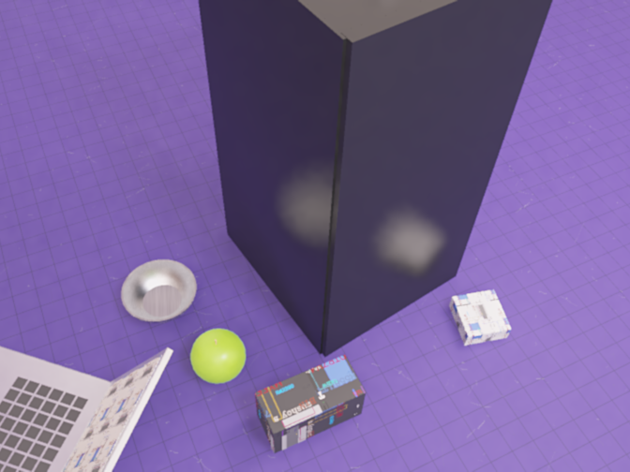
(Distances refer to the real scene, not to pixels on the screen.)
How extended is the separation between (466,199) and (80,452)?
23.71 inches

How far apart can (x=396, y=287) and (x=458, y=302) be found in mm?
122

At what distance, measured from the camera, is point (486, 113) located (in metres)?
0.761

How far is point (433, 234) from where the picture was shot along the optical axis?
90.9 centimetres

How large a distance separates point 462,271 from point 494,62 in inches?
18.32

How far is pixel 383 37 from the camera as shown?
1.844 feet

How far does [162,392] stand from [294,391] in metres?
0.205

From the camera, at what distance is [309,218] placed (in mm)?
781

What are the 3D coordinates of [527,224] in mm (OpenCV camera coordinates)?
(376, -21, 1154)

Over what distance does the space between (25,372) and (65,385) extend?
0.207 ft

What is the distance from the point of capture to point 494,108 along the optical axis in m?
0.764

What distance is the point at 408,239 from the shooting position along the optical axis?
871 millimetres

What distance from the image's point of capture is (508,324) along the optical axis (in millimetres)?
994

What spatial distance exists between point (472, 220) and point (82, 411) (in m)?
0.615

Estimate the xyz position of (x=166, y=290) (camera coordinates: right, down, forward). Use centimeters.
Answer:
(-23.6, 8.7, 104.3)

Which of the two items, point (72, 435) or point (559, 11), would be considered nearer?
point (72, 435)

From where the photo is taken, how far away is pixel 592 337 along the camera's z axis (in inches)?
40.00

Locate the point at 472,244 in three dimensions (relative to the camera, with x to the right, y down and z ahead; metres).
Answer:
(0.272, 0.015, 1.122)

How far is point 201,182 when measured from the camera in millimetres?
1193
